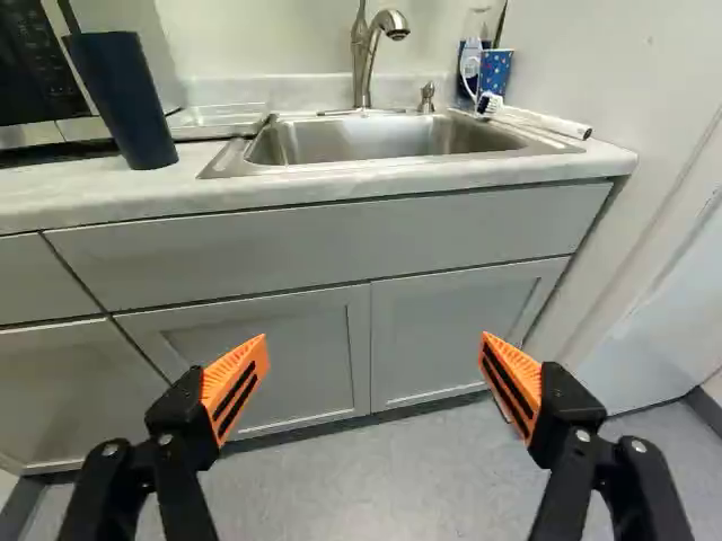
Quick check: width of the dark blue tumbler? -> 8.0 centimetres
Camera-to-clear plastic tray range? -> 69.5 centimetres
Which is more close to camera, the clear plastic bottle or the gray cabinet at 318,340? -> The gray cabinet
